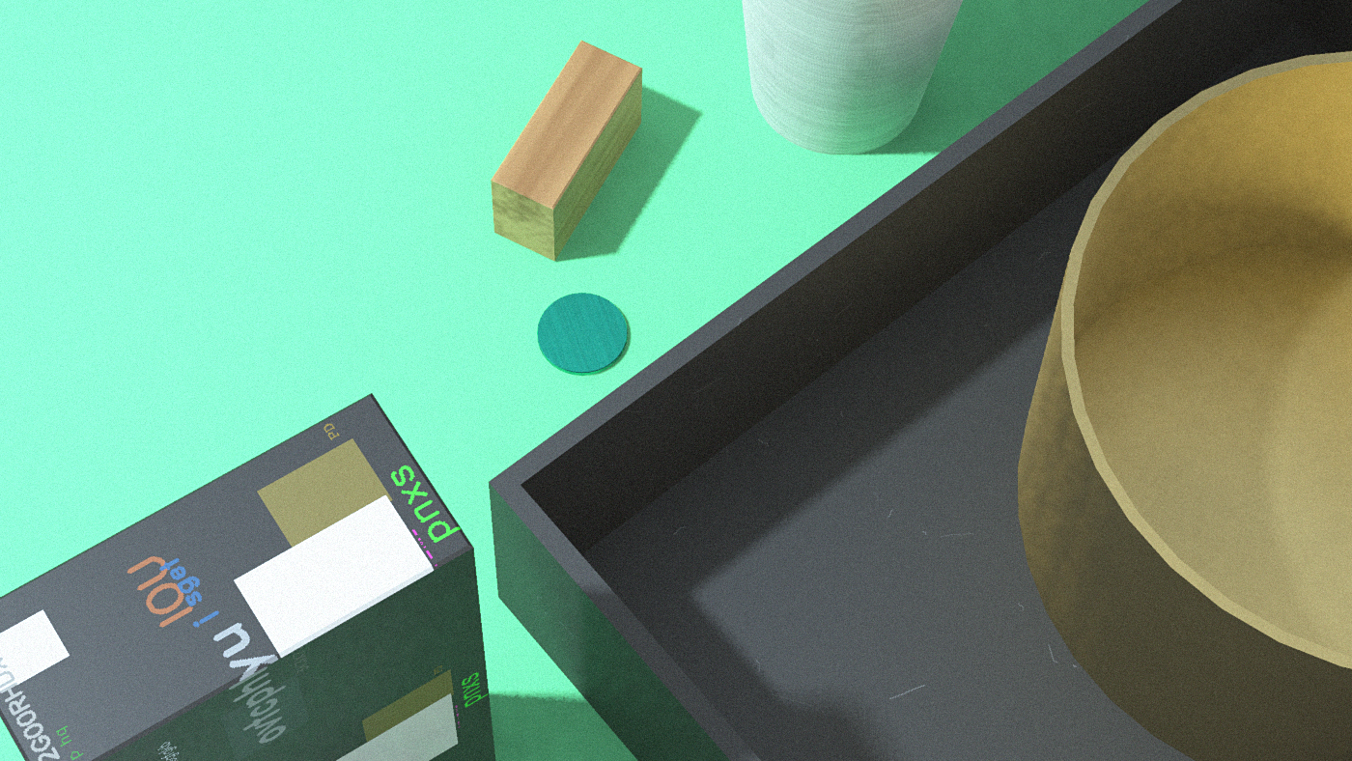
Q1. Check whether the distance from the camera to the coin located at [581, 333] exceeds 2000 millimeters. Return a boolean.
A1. False

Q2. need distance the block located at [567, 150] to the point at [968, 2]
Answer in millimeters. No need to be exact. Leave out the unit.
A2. 141

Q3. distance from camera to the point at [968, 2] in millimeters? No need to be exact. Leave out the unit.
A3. 823

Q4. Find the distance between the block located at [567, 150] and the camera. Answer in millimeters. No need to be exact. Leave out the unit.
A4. 761

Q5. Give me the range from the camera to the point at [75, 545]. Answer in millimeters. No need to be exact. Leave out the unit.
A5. 739

